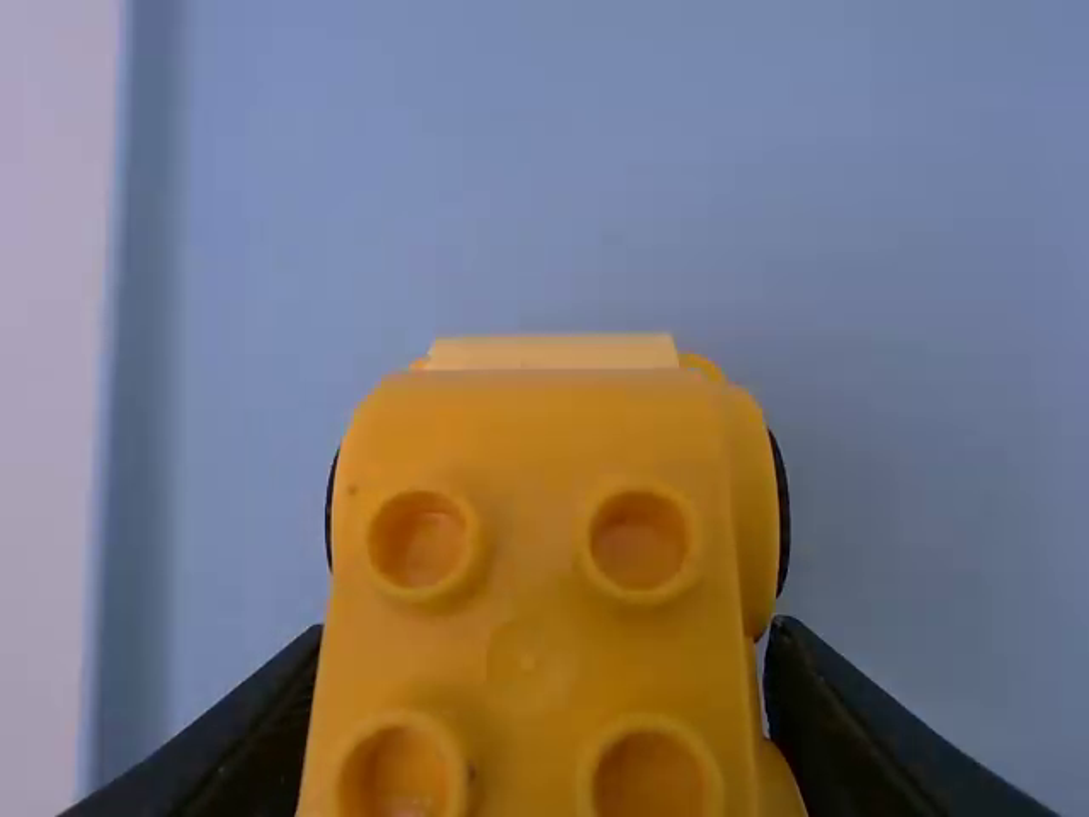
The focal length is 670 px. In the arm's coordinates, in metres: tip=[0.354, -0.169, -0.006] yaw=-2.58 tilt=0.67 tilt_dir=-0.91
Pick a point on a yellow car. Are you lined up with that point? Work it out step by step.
Yellow car: pixel (545, 511)
Spot straight below the gripper: (551, 661)
Offset right in the image ≈ 0.002 m
Offset up in the image ≈ 0.019 m
Image right, in the arm's axes = (cos(yaw), sin(yaw)) = (cos(-2.58), sin(-2.58)) = (-0.846, -0.533)
Image up, in the arm's axes = (-sin(yaw), cos(yaw)) = (0.533, -0.846)
Move = offset right · image right + offset up · image up = 0.002 · (-0.846, -0.533) + 0.019 · (0.533, -0.846) = (0.008, -0.017) m
Target = tip + move = (0.354, -0.169) + (0.008, -0.017) = (0.362, -0.186) m
Length of the move = √(0.008² + (-0.017)²) = 0.019 m
Lined up (within 0.02 m)? 0.019 < 0.02, so yes
